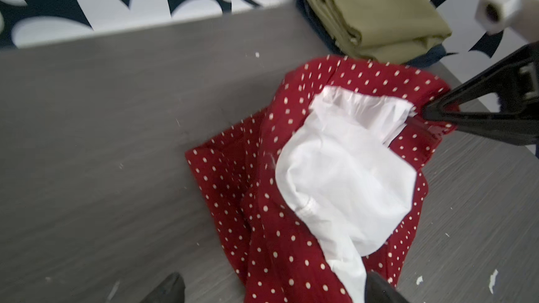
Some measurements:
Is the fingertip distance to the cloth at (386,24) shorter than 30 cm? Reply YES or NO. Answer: NO
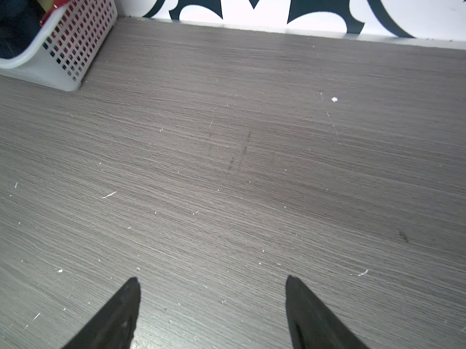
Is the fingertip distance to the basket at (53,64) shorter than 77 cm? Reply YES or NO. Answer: YES
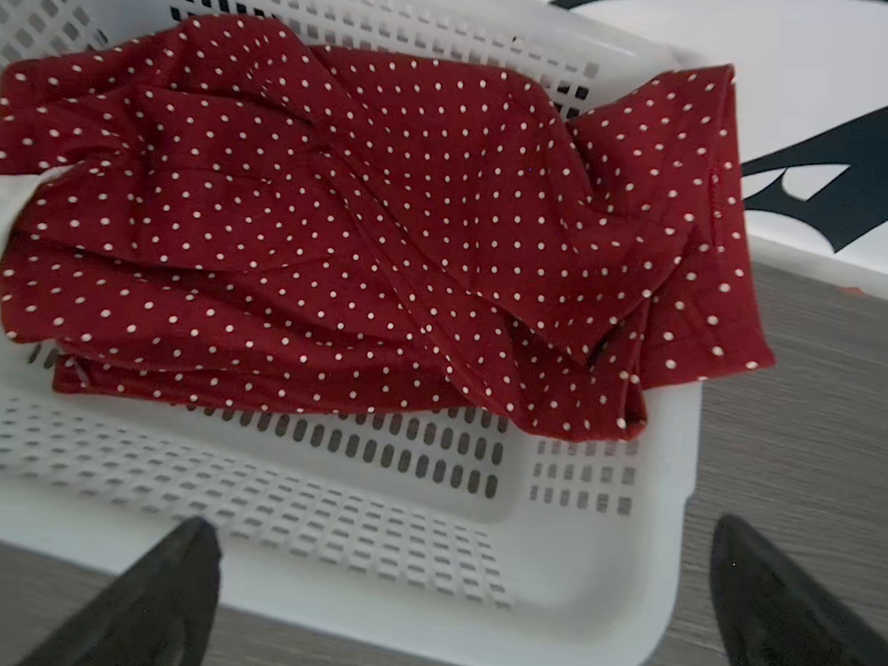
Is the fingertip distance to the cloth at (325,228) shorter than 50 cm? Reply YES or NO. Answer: YES
